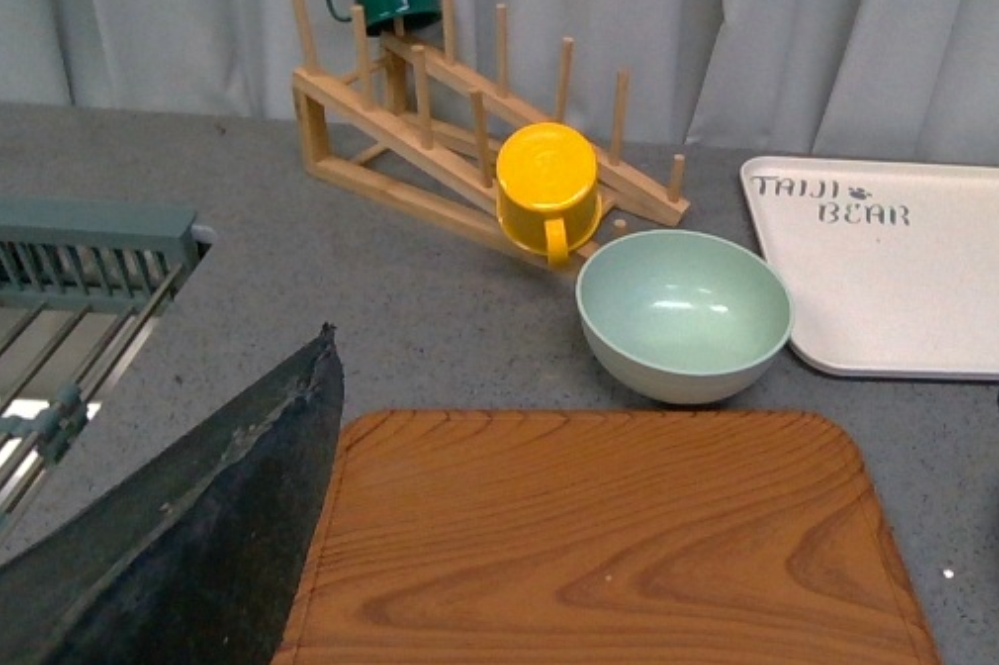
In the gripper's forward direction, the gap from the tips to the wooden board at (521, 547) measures 7.2 inches.
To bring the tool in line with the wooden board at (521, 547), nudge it left.
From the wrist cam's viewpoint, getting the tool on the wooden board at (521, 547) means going down.
